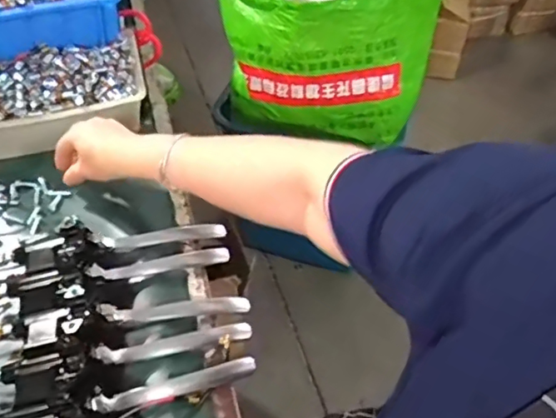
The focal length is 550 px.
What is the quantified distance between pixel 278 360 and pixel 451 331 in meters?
1.072

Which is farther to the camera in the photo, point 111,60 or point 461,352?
point 111,60

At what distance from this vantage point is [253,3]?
3.170 ft

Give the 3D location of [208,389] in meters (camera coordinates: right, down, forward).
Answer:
(-0.061, 0.155, 0.490)

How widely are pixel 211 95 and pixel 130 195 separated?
1417mm

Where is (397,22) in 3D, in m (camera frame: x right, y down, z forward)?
(0.216, -0.338, 0.983)

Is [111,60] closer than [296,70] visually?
Yes

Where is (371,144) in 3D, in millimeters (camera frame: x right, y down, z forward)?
(187, -132, 1112)

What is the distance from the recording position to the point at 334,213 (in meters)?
0.401

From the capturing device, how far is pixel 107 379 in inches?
19.68

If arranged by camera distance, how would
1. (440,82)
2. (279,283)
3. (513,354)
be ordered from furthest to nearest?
(440,82) → (279,283) → (513,354)

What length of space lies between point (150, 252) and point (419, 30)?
2.273 ft

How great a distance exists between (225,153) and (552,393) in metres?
0.328

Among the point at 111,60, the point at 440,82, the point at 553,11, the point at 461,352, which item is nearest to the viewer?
the point at 461,352

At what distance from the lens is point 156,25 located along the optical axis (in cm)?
215.5

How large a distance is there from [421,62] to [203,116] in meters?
1.044

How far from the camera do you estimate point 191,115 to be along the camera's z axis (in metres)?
1.992

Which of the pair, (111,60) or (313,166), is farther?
(111,60)

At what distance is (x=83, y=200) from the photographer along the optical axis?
643mm

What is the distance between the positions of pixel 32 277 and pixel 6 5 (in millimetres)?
328

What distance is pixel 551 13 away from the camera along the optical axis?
2.405 metres

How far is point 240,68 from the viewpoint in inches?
42.41

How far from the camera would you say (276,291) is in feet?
4.596
